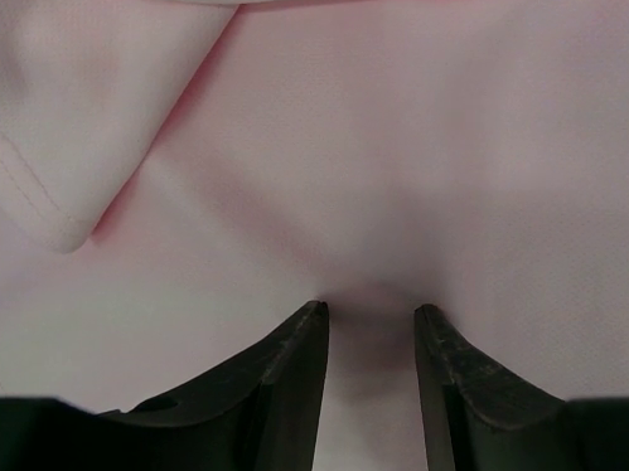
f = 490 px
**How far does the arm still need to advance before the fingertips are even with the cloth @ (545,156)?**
1.9 cm.

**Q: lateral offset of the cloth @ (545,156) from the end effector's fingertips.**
4.7 cm to the right.

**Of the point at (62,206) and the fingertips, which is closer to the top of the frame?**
The point at (62,206).

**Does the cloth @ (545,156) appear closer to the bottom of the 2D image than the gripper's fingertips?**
No.

